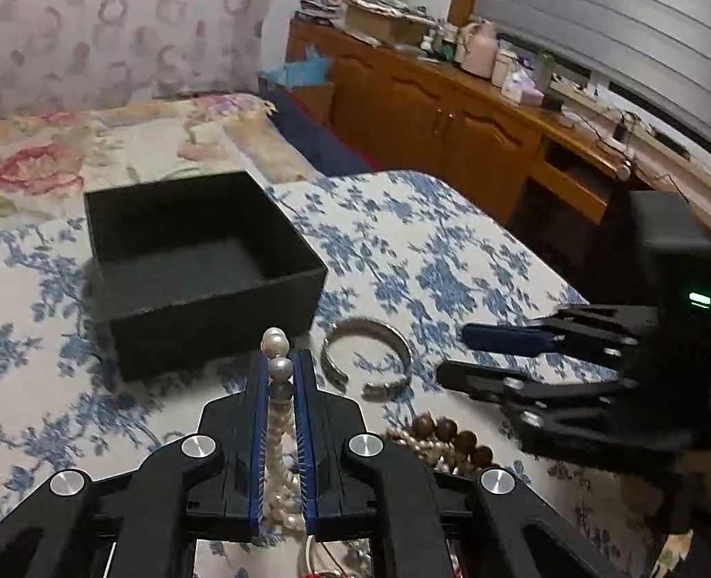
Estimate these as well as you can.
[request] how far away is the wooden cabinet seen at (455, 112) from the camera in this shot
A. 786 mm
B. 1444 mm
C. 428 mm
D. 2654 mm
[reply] B
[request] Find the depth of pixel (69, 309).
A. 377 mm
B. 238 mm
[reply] B
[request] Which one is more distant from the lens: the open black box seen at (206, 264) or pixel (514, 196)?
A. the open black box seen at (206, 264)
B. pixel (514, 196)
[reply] B
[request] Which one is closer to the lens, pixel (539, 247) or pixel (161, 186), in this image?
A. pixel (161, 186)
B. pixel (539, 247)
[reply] A
